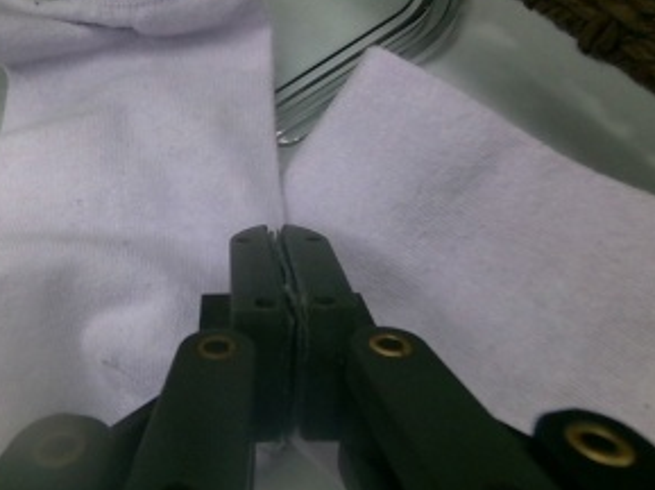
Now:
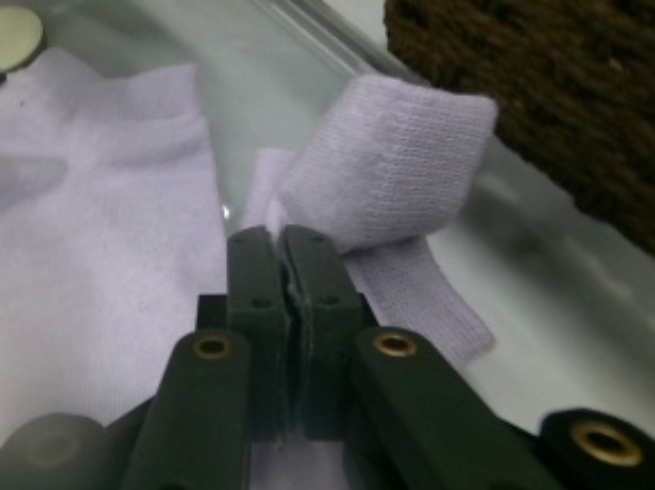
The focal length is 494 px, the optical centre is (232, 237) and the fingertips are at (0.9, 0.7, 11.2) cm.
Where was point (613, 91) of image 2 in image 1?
out of view
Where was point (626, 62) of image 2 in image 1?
out of view
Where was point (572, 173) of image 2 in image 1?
[575, 8]
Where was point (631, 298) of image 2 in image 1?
[629, 136]
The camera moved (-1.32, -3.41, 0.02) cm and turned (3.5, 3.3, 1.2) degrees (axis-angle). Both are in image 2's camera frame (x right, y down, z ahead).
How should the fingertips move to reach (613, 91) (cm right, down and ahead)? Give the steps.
In image 1: out of view, so can't triangulate
Depth by eye ≈ 11.2 cm
Right of the camera = (x - centre x) · depth / focal length = (613 - 232) · 11.2 / 494 = 8.6 cm
Down from the camera = (y - centre y) · depth / focal length = (91 - 237) · 11.2 / 494 = -3.3 cm
Offset = (right, down, depth) - fingertips = (8.6, -3.3, 11.2) - (0.9, 0.7, 11.2) = (7.7, -4.0, 0.0) cm
If I closed now, would that point be between the fingertips? no
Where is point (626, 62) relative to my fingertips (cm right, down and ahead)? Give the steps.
In image 1: out of view, so can't triangulate
Depth by eye ≈ 10.6 cm
Right of the camera ≈ 8.6 cm
Down from the camera ≈ -3.8 cm
Offset = (right, down, depth) - fingertips = (8.6, -3.8, 10.6) - (0.9, 0.7, 11.2) = (7.7, -4.5, -0.6) cm
If I closed now, would that point be between the fingertips? no
